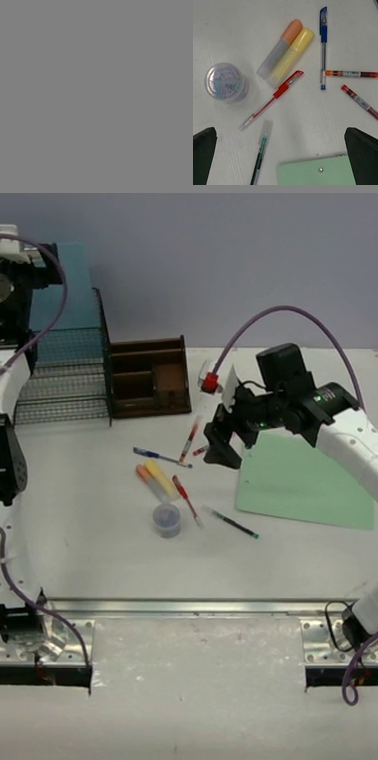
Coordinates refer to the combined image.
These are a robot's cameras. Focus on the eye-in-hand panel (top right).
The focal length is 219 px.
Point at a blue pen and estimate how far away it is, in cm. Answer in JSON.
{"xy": [323, 47], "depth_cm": 38.4}
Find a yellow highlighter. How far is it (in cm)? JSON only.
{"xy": [292, 56], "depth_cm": 37.3}
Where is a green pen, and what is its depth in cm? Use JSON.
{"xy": [258, 168], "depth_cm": 36.5}
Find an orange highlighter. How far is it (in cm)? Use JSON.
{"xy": [280, 47], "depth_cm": 37.4}
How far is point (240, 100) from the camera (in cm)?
38.0
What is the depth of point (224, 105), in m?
0.381
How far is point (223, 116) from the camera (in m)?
0.380
